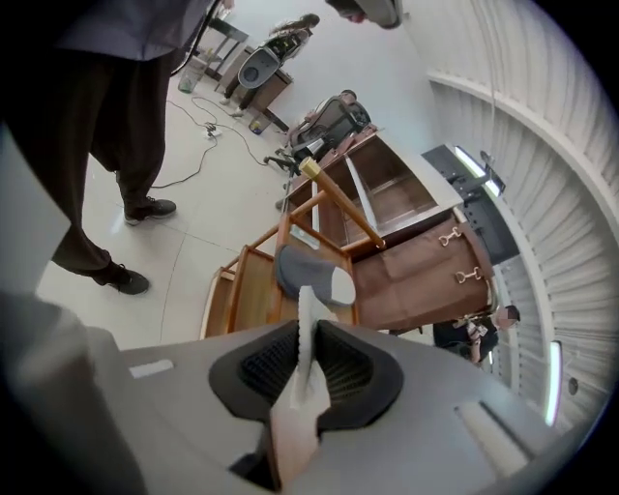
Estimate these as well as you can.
How far away does the point at (223, 132) sit from the point where this was shot? Give it in centimeters. Leave out the unit. 110.2
How much distance separates the camera from the point at (277, 176)? Give it in centimeters. Leave out the unit. 150.6
the depth at the point at (231, 279)? Give it in centimeters. Leave out the unit. 68.7
Which of these is closer to the viewer: the point at (188, 283) or the point at (391, 183)? point at (188, 283)
distance from camera to the point at (338, 218)? Give it in centimeters. Leave out the unit. 113.3
